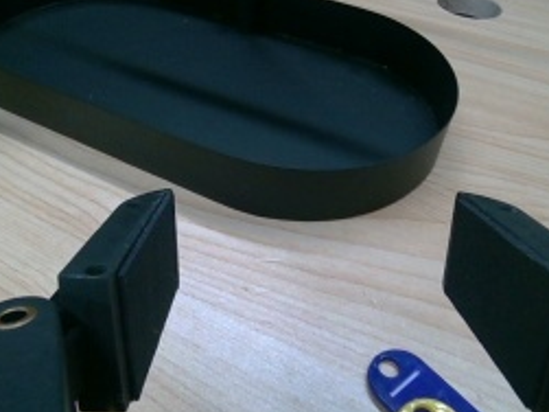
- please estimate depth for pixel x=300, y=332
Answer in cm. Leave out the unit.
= 16.8
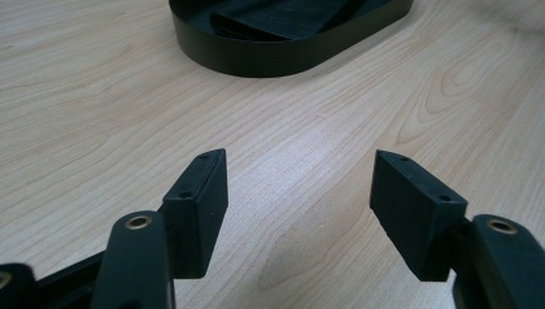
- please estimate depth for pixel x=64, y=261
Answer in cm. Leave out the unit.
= 12.9
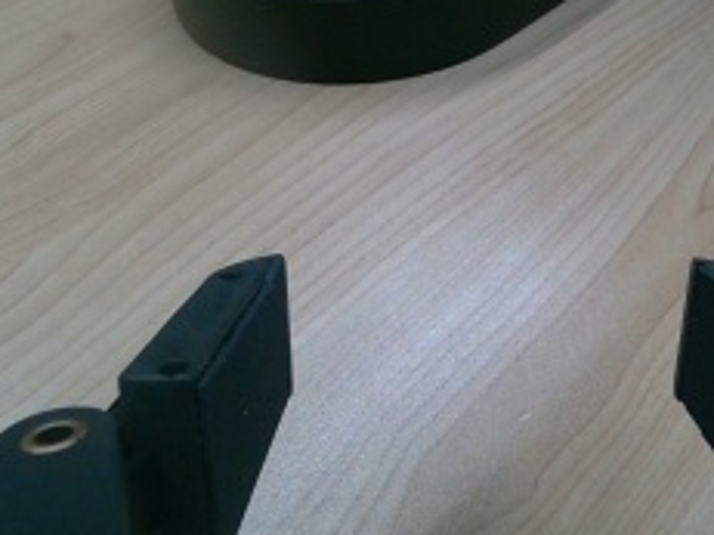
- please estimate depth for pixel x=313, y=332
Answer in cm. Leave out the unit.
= 16.9
